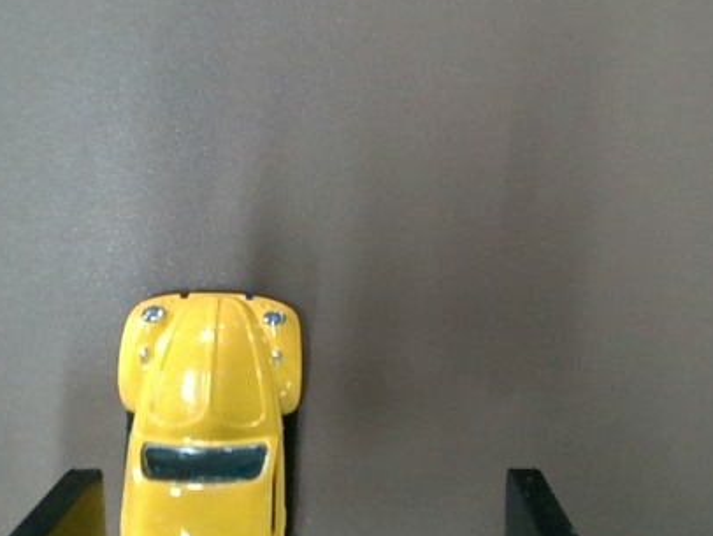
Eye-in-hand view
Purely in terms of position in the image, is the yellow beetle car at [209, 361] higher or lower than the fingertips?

higher

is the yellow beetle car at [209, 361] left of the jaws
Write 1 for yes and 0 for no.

1

